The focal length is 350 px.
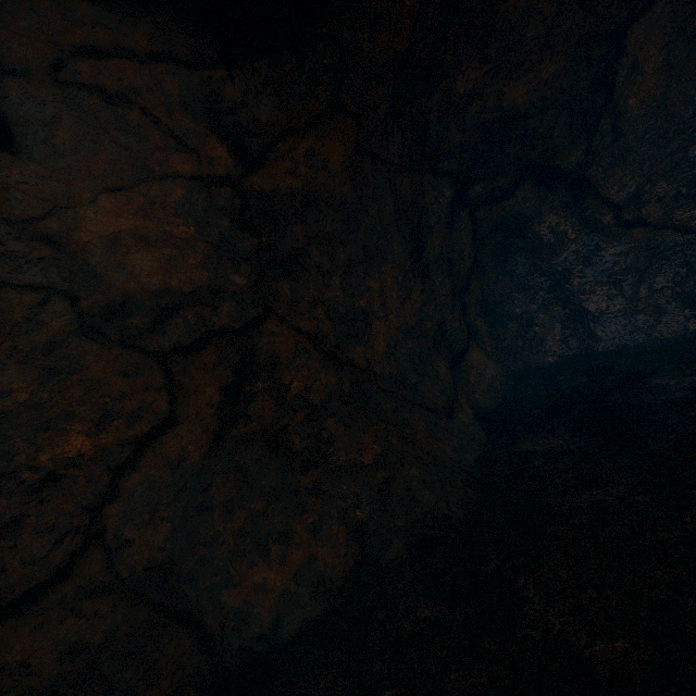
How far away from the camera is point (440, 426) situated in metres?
4.55

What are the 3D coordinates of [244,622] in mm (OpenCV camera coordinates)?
(-733, 1939, 2457)

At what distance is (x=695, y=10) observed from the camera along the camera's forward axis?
162 inches

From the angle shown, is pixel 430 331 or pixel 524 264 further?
pixel 524 264

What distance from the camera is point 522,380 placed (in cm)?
652

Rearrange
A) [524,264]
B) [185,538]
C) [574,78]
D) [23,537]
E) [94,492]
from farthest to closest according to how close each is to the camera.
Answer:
[524,264]
[574,78]
[185,538]
[94,492]
[23,537]

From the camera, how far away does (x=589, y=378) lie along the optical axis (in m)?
5.23

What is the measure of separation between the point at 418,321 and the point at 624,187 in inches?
146

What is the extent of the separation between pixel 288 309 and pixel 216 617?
8.68 feet

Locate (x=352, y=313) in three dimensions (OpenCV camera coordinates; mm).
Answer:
(65, -458, 4648)

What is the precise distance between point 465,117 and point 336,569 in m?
5.43

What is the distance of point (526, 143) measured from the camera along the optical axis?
511cm

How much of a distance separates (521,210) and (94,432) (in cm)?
683

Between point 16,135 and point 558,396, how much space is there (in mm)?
6449

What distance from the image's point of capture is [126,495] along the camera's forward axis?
2.49 metres

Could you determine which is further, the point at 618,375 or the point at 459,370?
the point at 459,370

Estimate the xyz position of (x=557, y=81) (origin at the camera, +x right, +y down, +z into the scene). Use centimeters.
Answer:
(270, -345, 449)

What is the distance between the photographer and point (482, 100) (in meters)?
4.43

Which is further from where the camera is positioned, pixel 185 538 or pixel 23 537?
pixel 185 538

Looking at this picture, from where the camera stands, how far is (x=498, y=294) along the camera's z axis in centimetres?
705

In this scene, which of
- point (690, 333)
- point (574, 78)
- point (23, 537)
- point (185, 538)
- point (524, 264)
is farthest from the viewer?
point (524, 264)

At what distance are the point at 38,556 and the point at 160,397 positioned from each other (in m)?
1.14

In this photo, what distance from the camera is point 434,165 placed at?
505 centimetres
